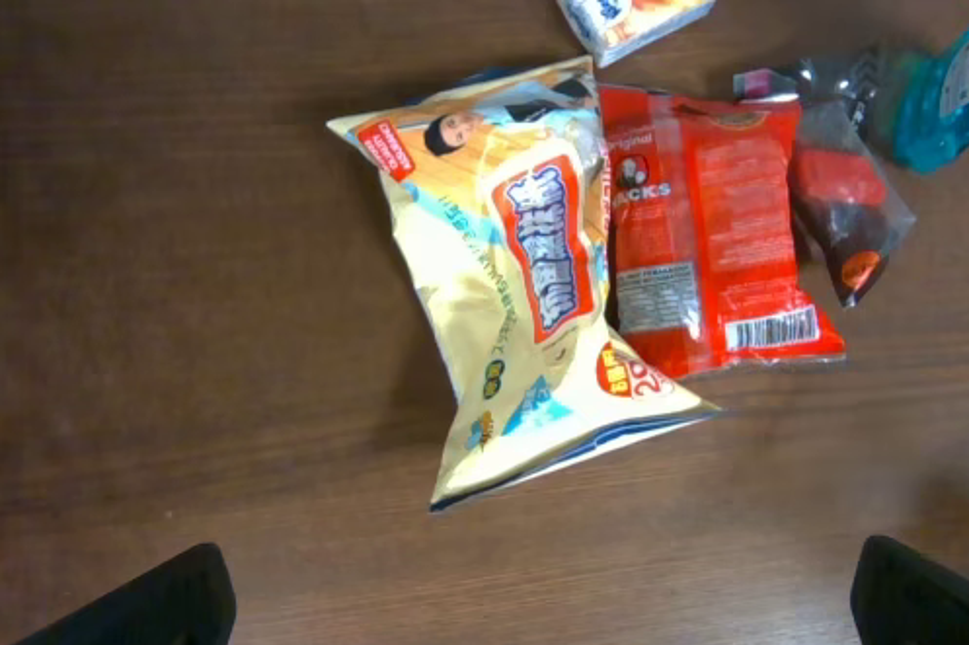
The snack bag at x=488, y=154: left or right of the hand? Left.
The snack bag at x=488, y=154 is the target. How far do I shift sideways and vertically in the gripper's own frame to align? 3 cm left; 3 cm up.
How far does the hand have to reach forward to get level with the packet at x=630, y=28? 30 cm.
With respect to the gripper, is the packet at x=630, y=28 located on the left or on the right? Right.
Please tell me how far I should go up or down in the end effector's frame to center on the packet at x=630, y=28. 8 cm up.
